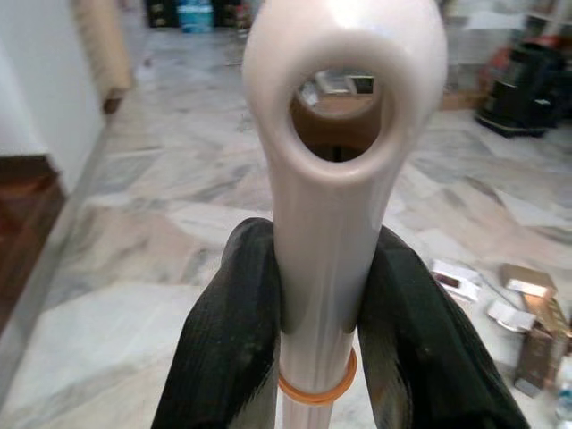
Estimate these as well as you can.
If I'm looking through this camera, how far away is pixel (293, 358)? Its depth is about 9.4 cm.
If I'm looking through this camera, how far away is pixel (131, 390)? Its depth is about 78.9 cm.
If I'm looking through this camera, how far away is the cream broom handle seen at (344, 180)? Its depth is about 5.8 cm.
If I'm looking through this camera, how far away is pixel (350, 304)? Its depth is about 7.9 cm.
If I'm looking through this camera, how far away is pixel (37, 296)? Its depth is about 88.6 cm.
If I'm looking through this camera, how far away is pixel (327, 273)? Its depth is about 7.1 cm.
